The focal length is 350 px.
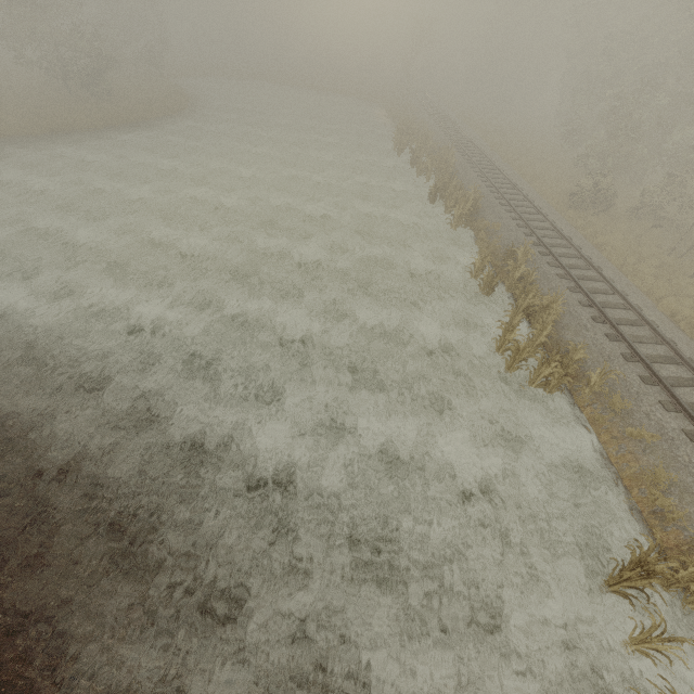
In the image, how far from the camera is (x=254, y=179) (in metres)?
23.0

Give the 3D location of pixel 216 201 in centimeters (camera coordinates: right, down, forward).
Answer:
(-757, -845, 2011)

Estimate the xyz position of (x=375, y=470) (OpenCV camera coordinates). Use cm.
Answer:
(74, 317, 894)

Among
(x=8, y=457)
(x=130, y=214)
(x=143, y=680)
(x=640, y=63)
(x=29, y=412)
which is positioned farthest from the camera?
(x=640, y=63)

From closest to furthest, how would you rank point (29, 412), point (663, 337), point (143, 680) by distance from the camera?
point (143, 680), point (29, 412), point (663, 337)

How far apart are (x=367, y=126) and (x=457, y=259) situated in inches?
1038

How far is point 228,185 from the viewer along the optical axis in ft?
71.8

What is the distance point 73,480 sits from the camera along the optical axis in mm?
7977

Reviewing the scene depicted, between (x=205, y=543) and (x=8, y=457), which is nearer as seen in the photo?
(x=205, y=543)

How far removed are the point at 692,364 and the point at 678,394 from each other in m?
1.57

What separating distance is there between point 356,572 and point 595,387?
889 cm

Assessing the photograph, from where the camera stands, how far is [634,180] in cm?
2786

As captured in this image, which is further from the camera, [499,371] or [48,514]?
[499,371]

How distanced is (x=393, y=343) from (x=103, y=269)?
12.1 meters

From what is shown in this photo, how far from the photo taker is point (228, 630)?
6375 millimetres

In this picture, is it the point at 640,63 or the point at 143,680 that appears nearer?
the point at 143,680

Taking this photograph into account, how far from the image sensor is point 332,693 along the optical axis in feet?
19.5

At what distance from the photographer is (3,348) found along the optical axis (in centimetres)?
1062

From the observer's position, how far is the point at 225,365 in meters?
11.0
